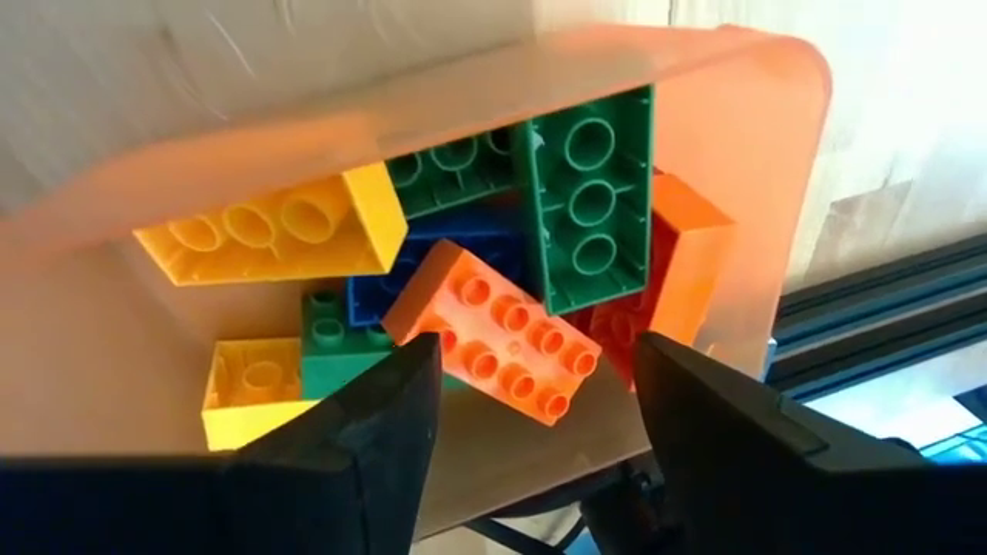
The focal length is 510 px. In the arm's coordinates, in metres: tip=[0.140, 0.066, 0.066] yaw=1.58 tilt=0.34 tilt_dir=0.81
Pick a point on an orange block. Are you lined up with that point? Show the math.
Orange block: pixel (515, 352)
Going straight down, the gripper lands at: (498, 273)
Gap right in the picture ≈ 0.004 m
Gap up in the picture ≈ -0.024 m
Picture right, in the arm's axes = (cos(yaw), sin(yaw)) = (cos(1.58), sin(1.58)) = (-0.009, 1.000)
Picture up, in the arm's axes = (-sin(yaw), cos(yaw)) = (-1.000, -0.009)
Move = gap right * picture right + gap up * picture up = 0.004 * (-0.009, 1.000) + (-0.024) * (-1.000, -0.009) = (0.024, 0.004) m
Target = tip + move = (0.140, 0.066) + (0.024, 0.004) = (0.164, 0.070) m
Distance to move = sqrt(0.024^2 + 0.004^2) = 0.024 m
Lined up (within 0.02 m)? 0.024 >= 0.02, so no
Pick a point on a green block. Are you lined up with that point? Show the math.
Green block: pixel (583, 147)
Going straight down, the gripper lands at: (498, 273)
Gap right in the picture ≈ 0.022 m
Gap up in the picture ≈ 0.034 m
Picture right, in the arm's axes = (cos(yaw), sin(yaw)) = (cos(1.58), sin(1.58)) = (-0.009, 1.000)
Picture up, in the arm's axes = (-sin(yaw), cos(yaw)) = (-1.000, -0.009)
Move = gap right * picture right + gap up * picture up = 0.022 * (-0.009, 1.000) + 0.034 * (-1.000, -0.009) = (-0.034, 0.022) m
Target = tip + move = (0.140, 0.066) + (-0.034, 0.022) = (0.106, 0.088) m
Distance to move = sqrt((-0.034)^2 + 0.022^2) = 0.040 m
Lined up (within 0.02 m)? 0.040 >= 0.02, so no
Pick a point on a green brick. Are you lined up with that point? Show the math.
Green brick: pixel (344, 349)
Going straight down, the gripper lands at: (498, 273)
Gap right in the picture ≈ -0.045 m
Gap up in the picture ≈ -0.025 m
Picture right, in the arm's axes = (cos(yaw), sin(yaw)) = (cos(1.58), sin(1.58)) = (-0.009, 1.000)
Picture up, in the arm's axes = (-sin(yaw), cos(yaw)) = (-1.000, -0.009)
Move = gap right * picture right + gap up * picture up = -0.045 * (-0.009, 1.000) + (-0.025) * (-1.000, -0.009) = (0.025, -0.045) m
Target = tip + move = (0.140, 0.066) + (0.025, -0.045) = (0.165, 0.021) m
Distance to move = sqrt(0.025^2 + (-0.045)^2) = 0.051 m
Lined up (within 0.02 m)? 0.051 >= 0.02, so no
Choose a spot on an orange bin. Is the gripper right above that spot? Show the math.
Orange bin: pixel (111, 333)
Going straight down, the gripper lands at: (498, 273)
Gap right in the picture ≈ -0.118 m
Gap up in the picture ≈ -0.027 m
Picture right, in the arm's axes = (cos(yaw), sin(yaw)) = (cos(1.58), sin(1.58)) = (-0.009, 1.000)
Picture up, in the arm's axes = (-sin(yaw), cos(yaw)) = (-1.000, -0.009)
Move = gap right * picture right + gap up * picture up = -0.118 * (-0.009, 1.000) + (-0.027) * (-1.000, -0.009) = (0.028, -0.118) m
Target = tip + move = (0.140, 0.066) + (0.028, -0.118) = (0.168, -0.052) m
Distance to move = sqrt(0.028^2 + (-0.118)^2) = 0.121 m
Lined up (within 0.02 m)? 0.121 >= 0.02, so no
